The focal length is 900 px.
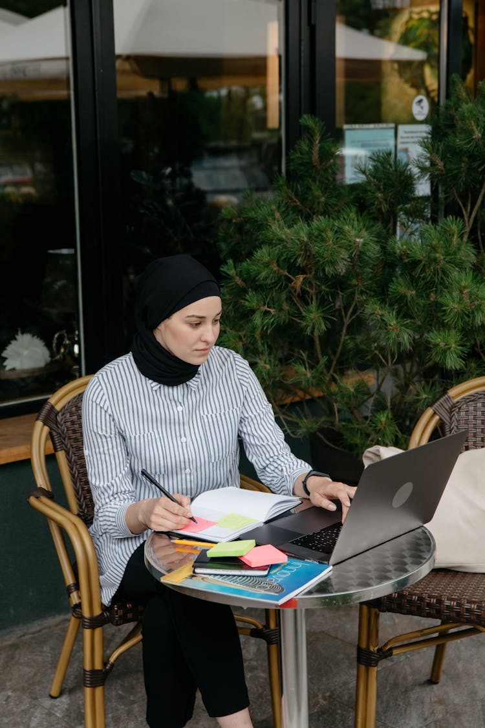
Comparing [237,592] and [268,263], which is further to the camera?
[268,263]

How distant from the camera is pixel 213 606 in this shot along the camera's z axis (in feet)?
6.71

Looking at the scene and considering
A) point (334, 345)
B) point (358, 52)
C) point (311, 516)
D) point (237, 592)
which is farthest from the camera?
point (358, 52)

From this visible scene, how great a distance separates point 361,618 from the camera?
236 cm

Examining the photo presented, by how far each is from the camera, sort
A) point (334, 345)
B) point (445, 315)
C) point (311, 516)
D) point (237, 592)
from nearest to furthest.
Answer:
point (237, 592) < point (311, 516) < point (445, 315) < point (334, 345)

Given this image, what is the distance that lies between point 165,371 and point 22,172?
1.48m

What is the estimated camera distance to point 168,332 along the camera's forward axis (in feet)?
7.49

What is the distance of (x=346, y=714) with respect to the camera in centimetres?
266

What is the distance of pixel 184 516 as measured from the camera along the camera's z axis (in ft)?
6.39

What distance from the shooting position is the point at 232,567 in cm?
177

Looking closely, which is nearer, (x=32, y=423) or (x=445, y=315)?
(x=445, y=315)

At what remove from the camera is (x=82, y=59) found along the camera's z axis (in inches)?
130

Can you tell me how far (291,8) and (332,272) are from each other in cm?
161

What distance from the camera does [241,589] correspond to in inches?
66.7

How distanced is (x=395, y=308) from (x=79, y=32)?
5.10 feet

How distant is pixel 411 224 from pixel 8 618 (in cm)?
202

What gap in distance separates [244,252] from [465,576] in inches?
59.6

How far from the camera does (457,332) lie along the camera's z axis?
274 cm

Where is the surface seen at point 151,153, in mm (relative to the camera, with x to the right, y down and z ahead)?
(-365, -846, 3631)

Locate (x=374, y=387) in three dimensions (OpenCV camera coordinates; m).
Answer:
(0.48, 0.09, 3.28)

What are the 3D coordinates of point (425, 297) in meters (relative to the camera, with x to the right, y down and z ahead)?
(0.56, -0.20, 2.78)

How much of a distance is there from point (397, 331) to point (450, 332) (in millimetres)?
156

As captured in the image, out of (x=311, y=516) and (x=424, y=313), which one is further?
(x=424, y=313)
